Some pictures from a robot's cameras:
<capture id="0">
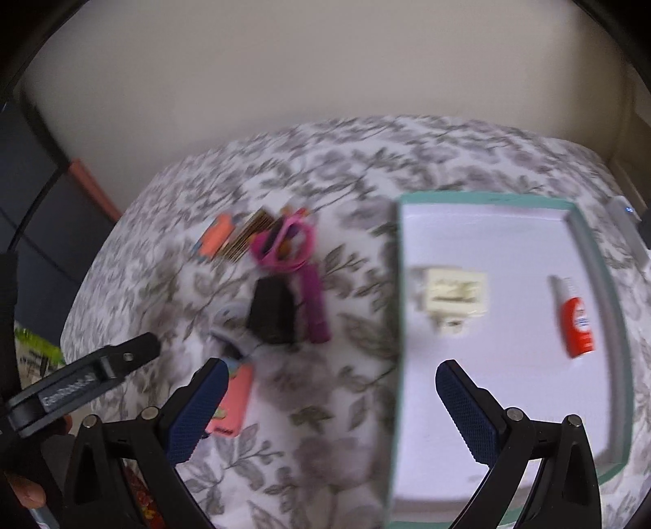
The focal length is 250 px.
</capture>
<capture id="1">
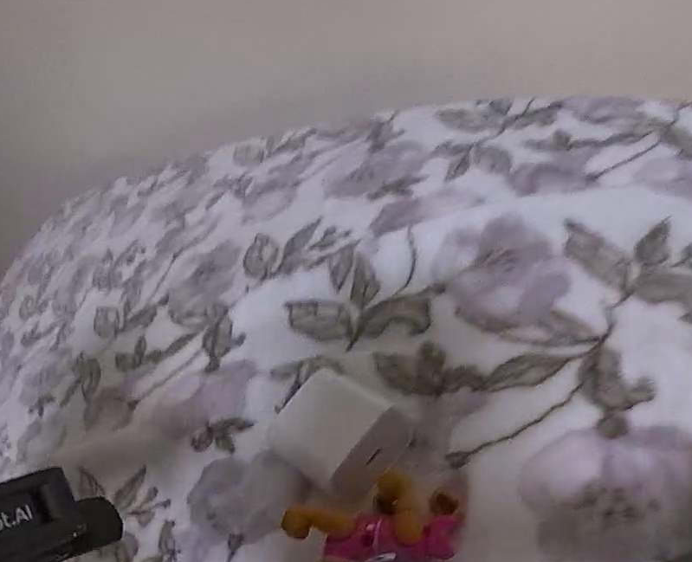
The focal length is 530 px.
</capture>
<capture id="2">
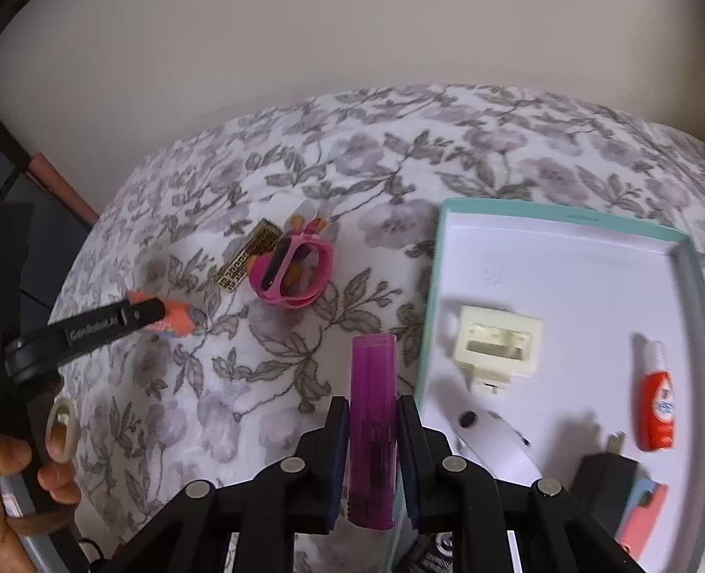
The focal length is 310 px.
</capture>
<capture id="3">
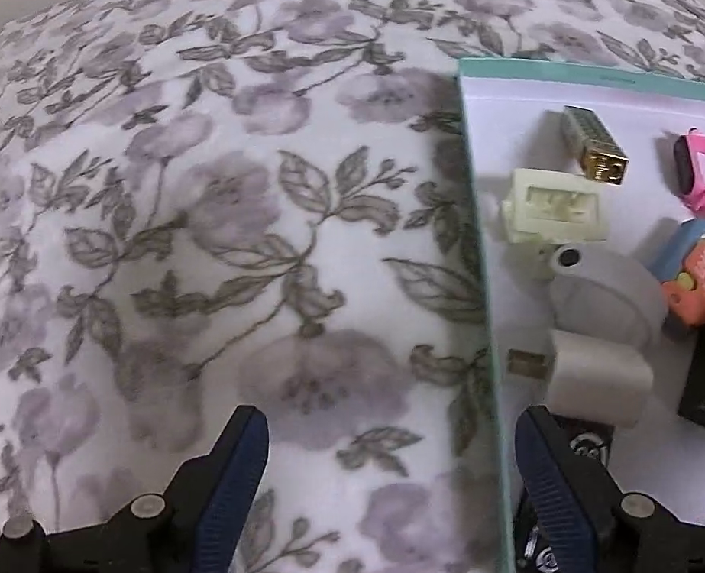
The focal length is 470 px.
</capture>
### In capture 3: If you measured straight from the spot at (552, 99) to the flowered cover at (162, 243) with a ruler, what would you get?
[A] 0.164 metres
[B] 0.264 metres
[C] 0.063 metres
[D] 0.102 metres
[B] 0.264 metres

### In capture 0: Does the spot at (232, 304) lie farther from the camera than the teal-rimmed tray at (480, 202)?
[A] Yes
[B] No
[A] Yes

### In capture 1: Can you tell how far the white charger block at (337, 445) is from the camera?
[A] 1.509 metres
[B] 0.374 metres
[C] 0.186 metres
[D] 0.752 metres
[C] 0.186 metres

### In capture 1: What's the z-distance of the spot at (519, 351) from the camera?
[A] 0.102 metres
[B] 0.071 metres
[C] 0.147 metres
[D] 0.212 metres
[D] 0.212 metres

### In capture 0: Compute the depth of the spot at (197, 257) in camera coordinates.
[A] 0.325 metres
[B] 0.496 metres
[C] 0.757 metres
[A] 0.325 metres

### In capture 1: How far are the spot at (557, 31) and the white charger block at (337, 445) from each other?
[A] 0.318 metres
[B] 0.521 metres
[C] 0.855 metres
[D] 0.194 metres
[A] 0.318 metres

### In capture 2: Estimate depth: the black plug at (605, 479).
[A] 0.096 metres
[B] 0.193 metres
[A] 0.096 metres

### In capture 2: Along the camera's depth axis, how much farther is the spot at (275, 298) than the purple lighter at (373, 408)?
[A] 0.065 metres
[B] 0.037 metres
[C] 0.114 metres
[C] 0.114 metres

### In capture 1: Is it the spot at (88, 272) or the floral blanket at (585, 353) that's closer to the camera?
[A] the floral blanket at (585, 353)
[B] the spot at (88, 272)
[A] the floral blanket at (585, 353)

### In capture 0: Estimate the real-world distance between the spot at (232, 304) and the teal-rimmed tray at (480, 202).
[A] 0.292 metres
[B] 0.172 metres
[A] 0.292 metres

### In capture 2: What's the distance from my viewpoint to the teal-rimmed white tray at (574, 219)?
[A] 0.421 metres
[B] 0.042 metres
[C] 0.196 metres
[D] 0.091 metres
[C] 0.196 metres

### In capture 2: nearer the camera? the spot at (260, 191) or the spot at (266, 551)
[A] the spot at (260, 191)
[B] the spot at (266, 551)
[B] the spot at (266, 551)

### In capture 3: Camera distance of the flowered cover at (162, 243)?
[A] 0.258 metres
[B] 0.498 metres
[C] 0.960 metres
[A] 0.258 metres

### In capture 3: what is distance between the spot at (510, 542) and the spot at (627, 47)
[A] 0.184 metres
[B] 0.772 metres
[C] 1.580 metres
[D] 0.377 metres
[D] 0.377 metres

